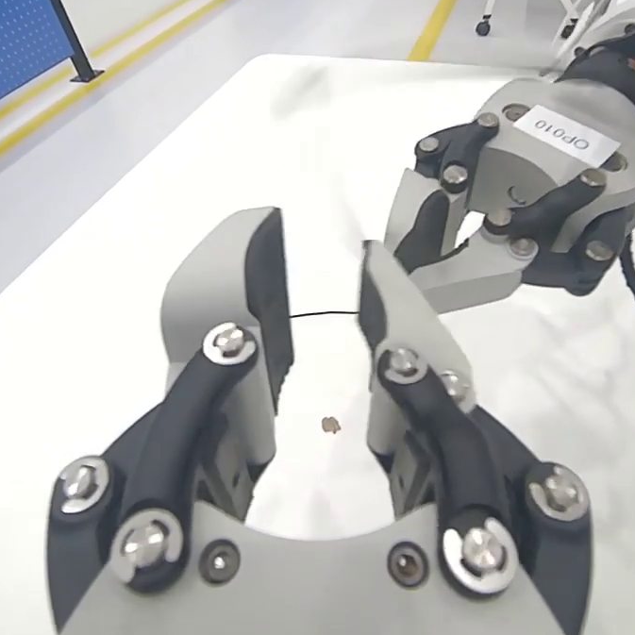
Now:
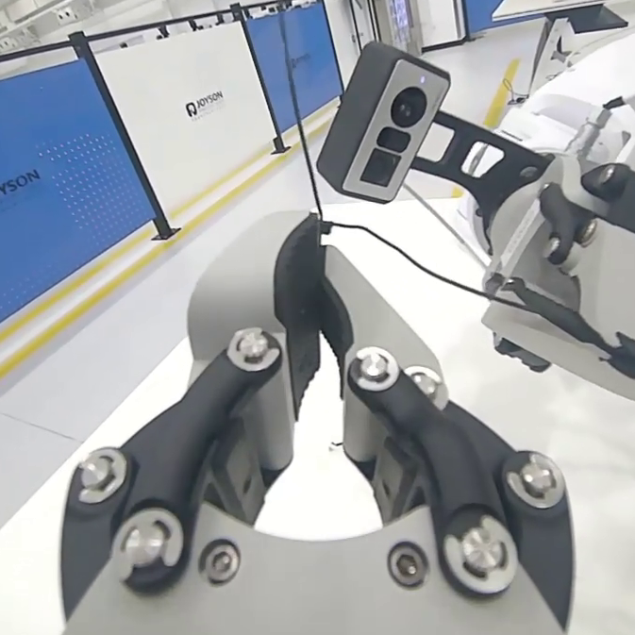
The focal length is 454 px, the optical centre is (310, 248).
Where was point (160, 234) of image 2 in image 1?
[80, 75]
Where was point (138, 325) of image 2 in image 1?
[59, 178]
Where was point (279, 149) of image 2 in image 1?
out of view
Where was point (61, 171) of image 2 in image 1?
out of view
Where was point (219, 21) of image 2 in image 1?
out of view
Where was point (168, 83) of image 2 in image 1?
out of view
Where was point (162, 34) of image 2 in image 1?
out of view
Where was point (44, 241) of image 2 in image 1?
out of view
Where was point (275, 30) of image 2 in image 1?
out of view
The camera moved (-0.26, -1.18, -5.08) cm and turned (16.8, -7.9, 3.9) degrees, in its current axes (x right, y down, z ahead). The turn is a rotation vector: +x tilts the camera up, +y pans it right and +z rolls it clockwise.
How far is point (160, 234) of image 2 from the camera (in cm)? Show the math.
Same point in image 1: (80, 75)
Lens distortion: small
Corrected for the turn = (80, 75) rotated by (-16.8, 7.9, -3.9) degrees = (159, 233)
Disparity in x = 159 − 160 = -1 px, too small to triangulate
Depth by eye ≈ 255.6 cm
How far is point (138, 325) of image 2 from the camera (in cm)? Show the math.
Same point in image 1: (59, 178)
Lens distortion: small
Corrected for the turn = (59, 178) rotated by (-16.8, 7.9, -3.9) degrees = (136, 327)
Disparity in x = 136 − 138 = -2 px, too small to triangulate
Depth by eye ≈ 186.6 cm
